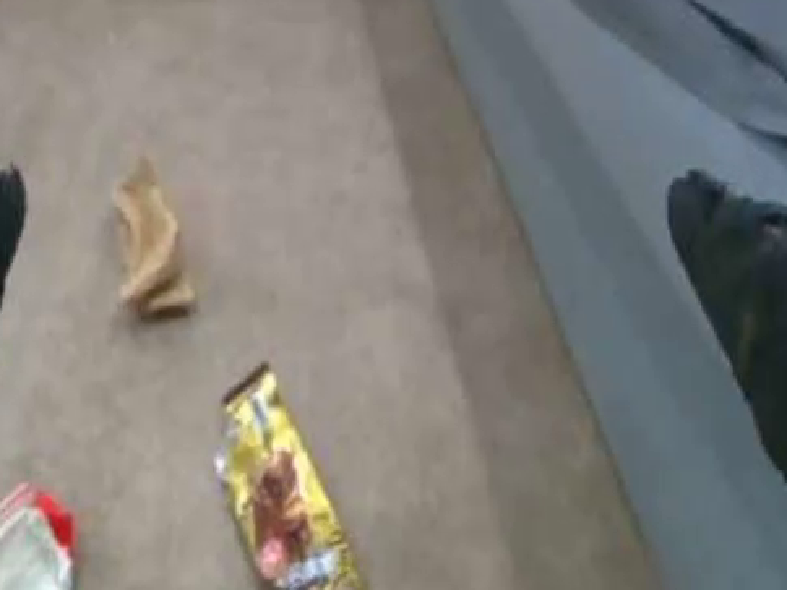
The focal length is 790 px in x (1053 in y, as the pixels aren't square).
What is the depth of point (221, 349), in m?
0.784
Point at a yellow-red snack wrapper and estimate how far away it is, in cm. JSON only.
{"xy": [278, 495], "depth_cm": 63.6}
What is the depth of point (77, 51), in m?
1.271
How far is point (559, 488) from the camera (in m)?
0.662
